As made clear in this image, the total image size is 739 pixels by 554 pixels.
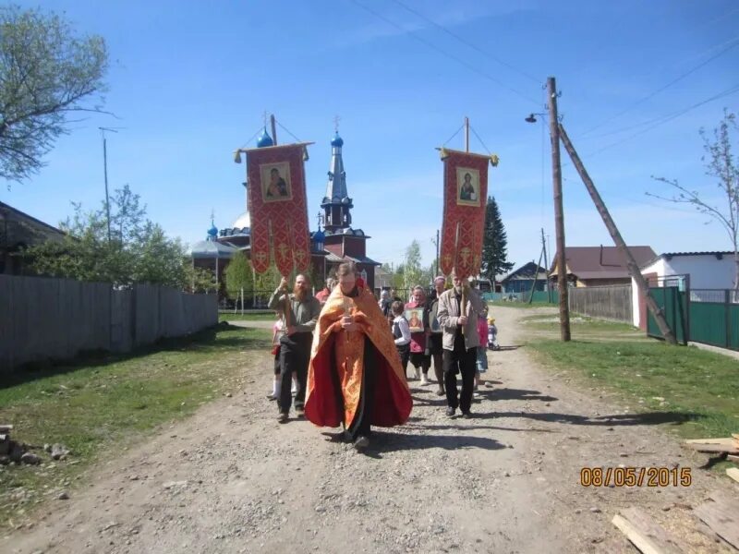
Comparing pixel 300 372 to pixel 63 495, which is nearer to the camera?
pixel 63 495

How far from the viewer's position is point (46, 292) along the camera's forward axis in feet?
46.4

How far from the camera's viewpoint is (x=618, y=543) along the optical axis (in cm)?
420

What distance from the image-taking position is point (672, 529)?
4.34m

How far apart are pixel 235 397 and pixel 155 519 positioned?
5.77 metres

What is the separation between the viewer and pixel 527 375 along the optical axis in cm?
1269

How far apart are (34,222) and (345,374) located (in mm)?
25586

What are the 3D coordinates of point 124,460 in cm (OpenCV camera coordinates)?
(-252, 189, 657)

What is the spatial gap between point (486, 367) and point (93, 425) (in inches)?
245

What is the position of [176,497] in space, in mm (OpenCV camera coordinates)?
(-1583, 1811, 5254)

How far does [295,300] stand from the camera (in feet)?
27.5

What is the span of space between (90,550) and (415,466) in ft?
9.23

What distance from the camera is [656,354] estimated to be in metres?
15.5

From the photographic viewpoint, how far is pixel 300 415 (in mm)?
8539

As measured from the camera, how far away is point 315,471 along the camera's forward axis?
19.2 ft

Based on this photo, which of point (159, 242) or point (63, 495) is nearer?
point (63, 495)

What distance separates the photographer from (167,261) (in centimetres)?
2567

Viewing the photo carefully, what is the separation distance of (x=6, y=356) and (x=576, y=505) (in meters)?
11.5

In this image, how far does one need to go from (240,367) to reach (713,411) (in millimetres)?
9714

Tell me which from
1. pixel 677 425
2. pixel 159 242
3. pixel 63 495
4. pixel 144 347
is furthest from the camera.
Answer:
pixel 159 242

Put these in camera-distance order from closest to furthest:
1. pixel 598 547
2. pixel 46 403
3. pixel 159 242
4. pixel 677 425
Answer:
pixel 598 547, pixel 677 425, pixel 46 403, pixel 159 242

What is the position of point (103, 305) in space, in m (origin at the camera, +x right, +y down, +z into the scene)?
(-7.08, 0.75, 17.03)

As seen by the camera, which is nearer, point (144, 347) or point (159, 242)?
point (144, 347)
